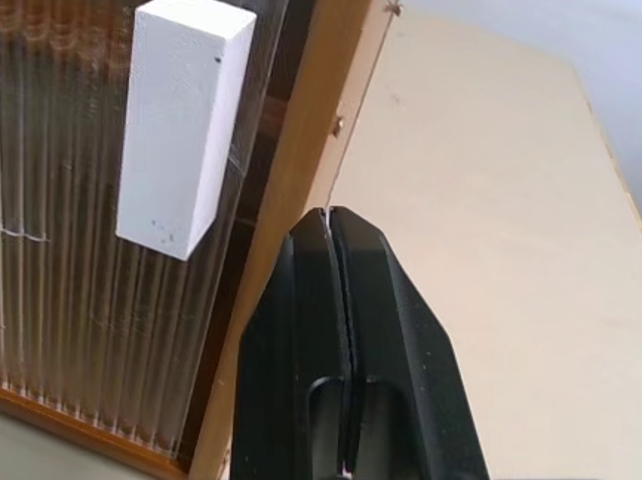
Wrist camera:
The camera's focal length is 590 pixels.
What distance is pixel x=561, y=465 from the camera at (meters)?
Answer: 0.276 m.
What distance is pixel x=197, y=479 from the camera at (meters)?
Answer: 0.202 m.
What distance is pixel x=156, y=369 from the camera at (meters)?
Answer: 0.187 m.
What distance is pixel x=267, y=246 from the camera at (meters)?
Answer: 0.150 m.
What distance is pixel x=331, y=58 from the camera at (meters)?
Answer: 0.125 m.
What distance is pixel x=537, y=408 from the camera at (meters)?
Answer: 0.299 m.
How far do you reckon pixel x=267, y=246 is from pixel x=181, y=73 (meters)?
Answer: 0.055 m.
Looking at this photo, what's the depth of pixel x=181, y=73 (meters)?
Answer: 0.109 m.
